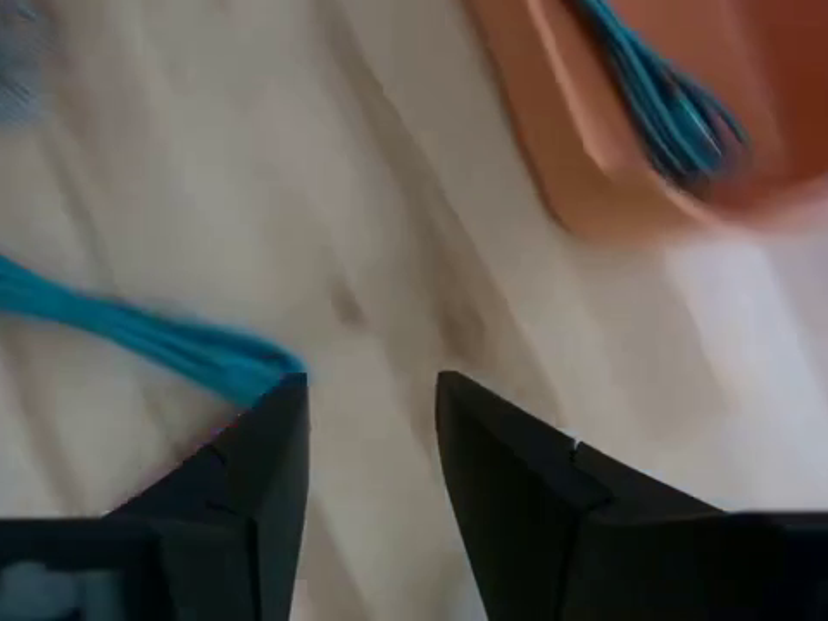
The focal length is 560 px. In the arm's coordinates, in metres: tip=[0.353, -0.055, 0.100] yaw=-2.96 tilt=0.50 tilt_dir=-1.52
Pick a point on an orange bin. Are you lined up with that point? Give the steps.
Orange bin: pixel (785, 54)
Where the gripper would land: (340, 393)
Error right in the picture ≈ 0.183 m
Error up in the picture ≈ 0.137 m
Picture right, in the arm's axes = (cos(yaw), sin(yaw)) = (cos(-2.96), sin(-2.96)) = (-0.984, -0.181)
Picture up, in the arm's axes = (-sin(yaw), cos(yaw)) = (0.181, -0.984)
Move = error right × picture right + error up × picture up = 0.183 × (-0.984, -0.181) + 0.137 × (0.181, -0.984) = (-0.155, -0.168) m
New position = tip + move = (0.353, -0.055) + (-0.155, -0.168) = (0.198, -0.223) m
Distance to move = √((-0.155)² + (-0.168)²) = 0.229 m
Lined up (within 0.02 m)? 0.229 ≥ 0.02, so no
